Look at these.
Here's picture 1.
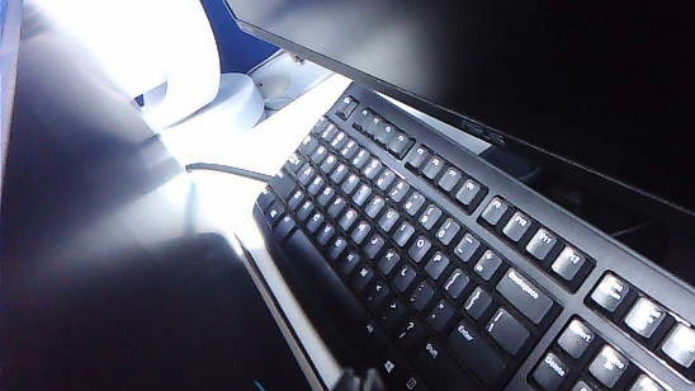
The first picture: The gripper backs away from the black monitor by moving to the left.
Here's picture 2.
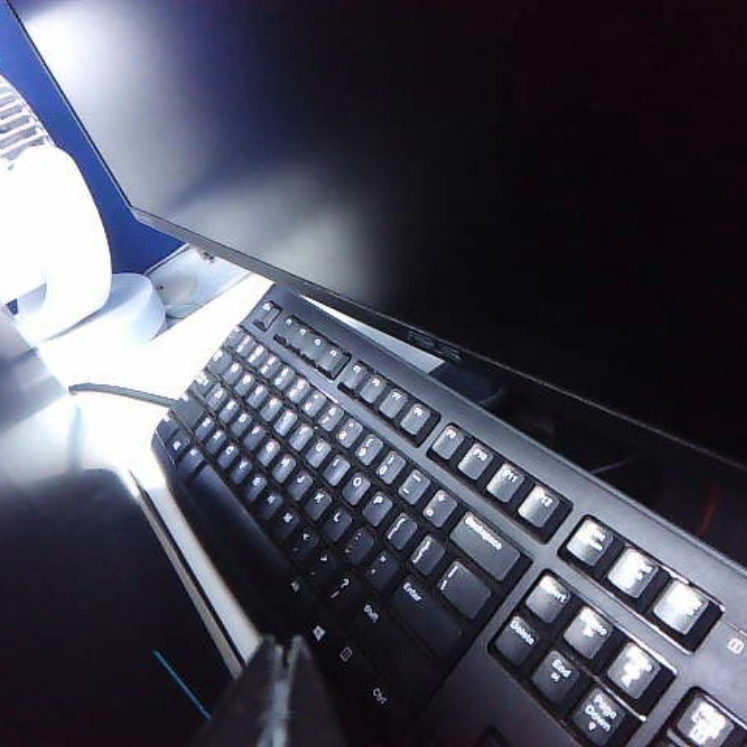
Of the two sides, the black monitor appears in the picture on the right.
